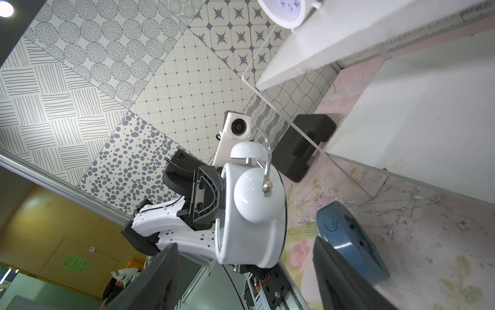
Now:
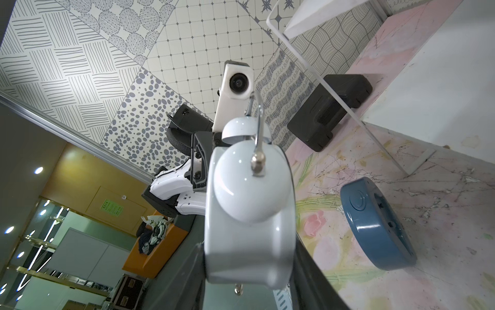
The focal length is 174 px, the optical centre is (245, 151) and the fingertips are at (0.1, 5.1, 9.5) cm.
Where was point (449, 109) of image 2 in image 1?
[384, 139]
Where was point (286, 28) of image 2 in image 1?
[259, 81]
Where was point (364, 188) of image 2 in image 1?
[335, 211]
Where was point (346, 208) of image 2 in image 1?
[322, 231]
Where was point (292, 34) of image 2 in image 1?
[263, 87]
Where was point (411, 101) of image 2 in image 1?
[359, 135]
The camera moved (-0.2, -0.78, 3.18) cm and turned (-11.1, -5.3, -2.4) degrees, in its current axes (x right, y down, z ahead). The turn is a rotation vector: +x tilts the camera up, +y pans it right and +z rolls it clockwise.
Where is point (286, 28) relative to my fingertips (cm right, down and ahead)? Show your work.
Match in image 1: (259, 81)
Lens distortion: small, but non-square pixels can throw off triangulation
Estimated depth ≈ 20.4 cm
Right of the camera ≈ 4.9 cm
Down from the camera ≈ -13.5 cm
Offset = (right, down, depth) - fingertips = (4.9, -13.5, 20.4) - (0.1, 5.1, 9.5) = (4.8, -18.6, 10.9) cm
Is that point where the fingertips would close? no
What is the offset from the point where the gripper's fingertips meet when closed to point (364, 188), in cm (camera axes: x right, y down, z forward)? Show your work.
Match in image 1: (335, 211)
Lens distortion: small
Corrected for the turn = (335, 211) rotated by (11.1, 5.3, 2.4) degrees = (349, 181)
Parallax in x = 349 - 364 = -15 px
Pixels from centre = 349 - 245 = 104 px
Depth = (focal length × move right - pixels from centre × move ahead) / parallax = (174 × (-0.2) - 104 × 3.18) / (-15) = (-34.8 - 330.72) / (-15) = -365.52 / (-15) = 24.4 cm
Right of the camera ≈ 16.9 cm
Down from the camera ≈ 4.9 cm
Offset = (right, down, depth) - fingertips = (16.9, 4.9, 24.4) - (0.1, 5.1, 9.5) = (16.8, -0.2, 14.9) cm
Is that point where the fingertips would close? no
